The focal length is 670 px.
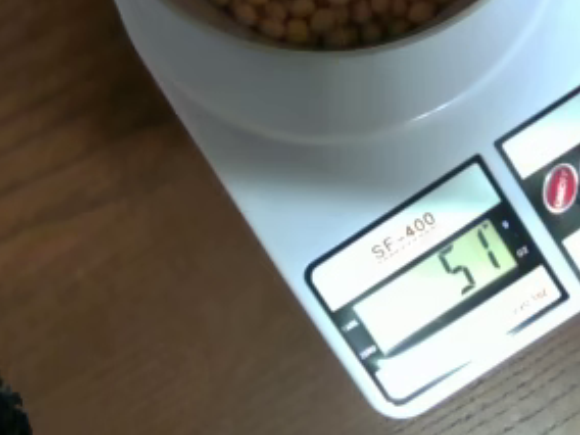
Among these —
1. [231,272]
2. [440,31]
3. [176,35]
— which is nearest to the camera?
[440,31]

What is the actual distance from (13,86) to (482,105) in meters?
0.167

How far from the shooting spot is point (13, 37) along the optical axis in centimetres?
24.6

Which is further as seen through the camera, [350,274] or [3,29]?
[3,29]

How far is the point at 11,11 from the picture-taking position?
0.808ft

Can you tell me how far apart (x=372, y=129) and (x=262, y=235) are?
0.055m

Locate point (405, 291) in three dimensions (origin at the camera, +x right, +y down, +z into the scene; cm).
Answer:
(3.7, 2.3, 21.1)

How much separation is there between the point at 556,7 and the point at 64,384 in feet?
0.694

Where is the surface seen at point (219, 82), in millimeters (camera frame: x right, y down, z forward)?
(-18, -36, 175)

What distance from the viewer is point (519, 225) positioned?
0.676 ft

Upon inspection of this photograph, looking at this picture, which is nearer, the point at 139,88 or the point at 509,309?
the point at 509,309

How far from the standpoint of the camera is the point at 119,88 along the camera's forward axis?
242mm

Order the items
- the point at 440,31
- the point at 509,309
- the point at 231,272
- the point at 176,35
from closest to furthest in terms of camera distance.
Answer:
the point at 440,31 < the point at 176,35 < the point at 509,309 < the point at 231,272

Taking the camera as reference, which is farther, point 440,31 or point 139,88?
point 139,88

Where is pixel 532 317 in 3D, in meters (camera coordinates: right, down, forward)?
(0.078, 0.032, 0.209)

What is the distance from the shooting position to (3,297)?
249 mm

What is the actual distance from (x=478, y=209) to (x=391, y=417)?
0.080 m

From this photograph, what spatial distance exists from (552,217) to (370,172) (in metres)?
0.060

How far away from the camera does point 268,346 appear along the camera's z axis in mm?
237

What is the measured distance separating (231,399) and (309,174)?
0.087 m

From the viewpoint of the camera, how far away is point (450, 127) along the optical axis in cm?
20.4

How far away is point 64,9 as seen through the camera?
0.244 m

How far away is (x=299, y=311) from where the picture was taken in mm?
235
